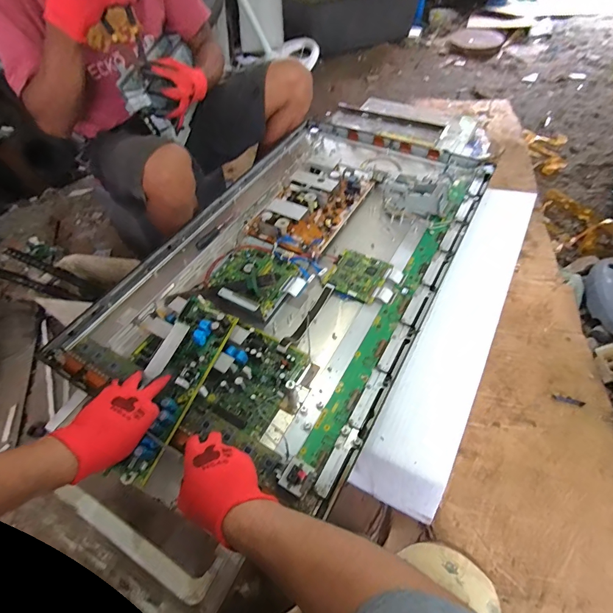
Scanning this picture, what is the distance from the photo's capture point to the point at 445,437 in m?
0.589

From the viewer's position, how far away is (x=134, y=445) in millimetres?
473

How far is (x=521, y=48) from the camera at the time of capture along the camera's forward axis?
208.2 centimetres

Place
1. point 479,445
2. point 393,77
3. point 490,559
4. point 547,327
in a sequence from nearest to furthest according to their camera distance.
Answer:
point 490,559 → point 479,445 → point 547,327 → point 393,77

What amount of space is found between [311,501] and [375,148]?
0.976m

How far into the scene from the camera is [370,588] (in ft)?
0.928

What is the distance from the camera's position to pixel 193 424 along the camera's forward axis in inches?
23.01

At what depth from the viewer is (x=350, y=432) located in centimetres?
57.8

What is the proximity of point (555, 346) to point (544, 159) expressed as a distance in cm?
92.5

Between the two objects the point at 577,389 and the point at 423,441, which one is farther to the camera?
the point at 577,389

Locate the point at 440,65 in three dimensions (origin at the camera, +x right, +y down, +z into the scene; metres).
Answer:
(0.781, -1.401, 2.077)

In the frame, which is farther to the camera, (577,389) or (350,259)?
(577,389)

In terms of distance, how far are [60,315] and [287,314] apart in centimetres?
72.0

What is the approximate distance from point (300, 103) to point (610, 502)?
1261 millimetres

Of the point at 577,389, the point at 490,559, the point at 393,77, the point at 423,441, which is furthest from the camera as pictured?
the point at 393,77

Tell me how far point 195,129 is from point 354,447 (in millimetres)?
1033

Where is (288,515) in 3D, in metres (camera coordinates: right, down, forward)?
(-0.018, 0.211, 0.361)

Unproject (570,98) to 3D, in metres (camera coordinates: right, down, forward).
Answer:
(1.271, -1.004, 1.724)

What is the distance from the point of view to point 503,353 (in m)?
1.020

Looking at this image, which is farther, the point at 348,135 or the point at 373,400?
the point at 348,135

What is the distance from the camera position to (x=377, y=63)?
2157 millimetres

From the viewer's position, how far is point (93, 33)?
0.830 metres

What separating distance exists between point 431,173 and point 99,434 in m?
0.987
